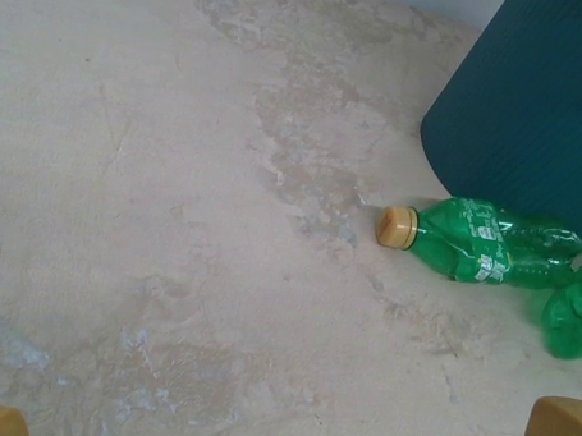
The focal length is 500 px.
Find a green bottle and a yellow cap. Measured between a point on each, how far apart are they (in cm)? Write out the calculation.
Green bottle: pixel (471, 239), depth: about 36.0 cm
Yellow cap: pixel (397, 226), depth: about 35.5 cm
Gap across the image: about 5.6 cm
Depth gap = 36.0 - 35.5 = 0.5 cm
Total distance = sqrt(gap across the image^2 + depth gap^2) = sqrt(5.6^2 + 0.5^2) = 5.6 cm
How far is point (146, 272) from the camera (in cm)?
28.2
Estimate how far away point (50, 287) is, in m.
0.256
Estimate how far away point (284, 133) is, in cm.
40.2
